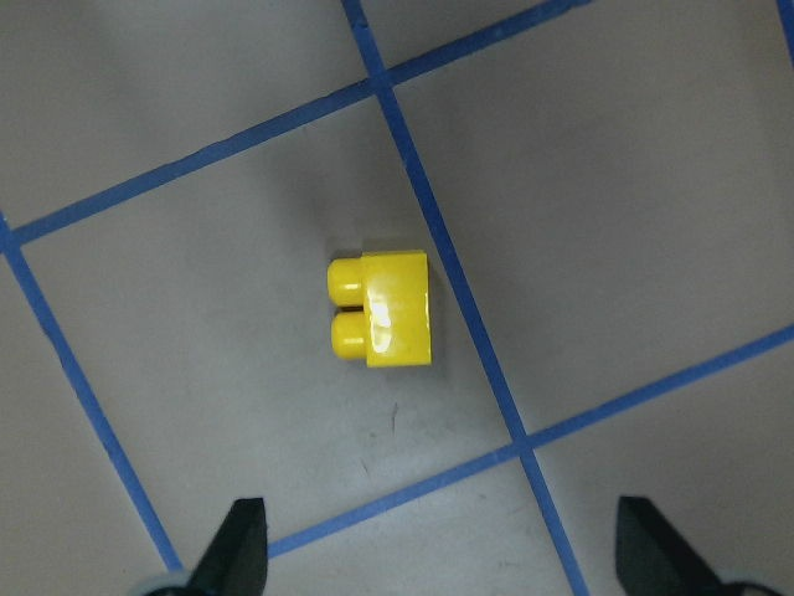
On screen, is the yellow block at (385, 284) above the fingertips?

yes

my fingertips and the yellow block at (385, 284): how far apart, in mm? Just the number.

171

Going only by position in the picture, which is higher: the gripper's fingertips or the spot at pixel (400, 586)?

the gripper's fingertips

